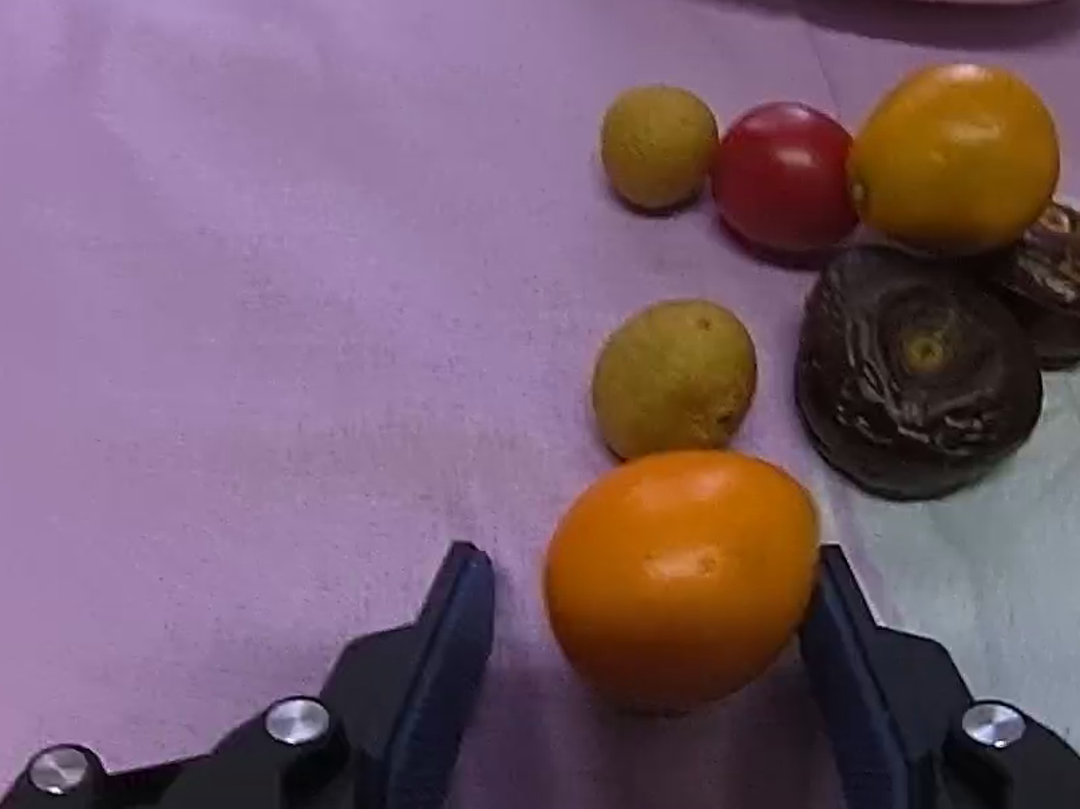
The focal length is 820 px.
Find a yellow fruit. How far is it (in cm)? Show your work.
Pixel: (675, 379)
Opposite edges: (588, 388), (757, 368)
Size in the image = sqrt((757 - 588)**2 + (388 - 368)**2) = 170 px
Physical size ~ 2.7 cm
Distance = focal length * physical size / size in the image = 820 * 2.7 / 170 = 13.0 cm
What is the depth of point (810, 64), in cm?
21.2
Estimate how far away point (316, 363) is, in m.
0.144
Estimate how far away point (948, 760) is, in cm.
7.4
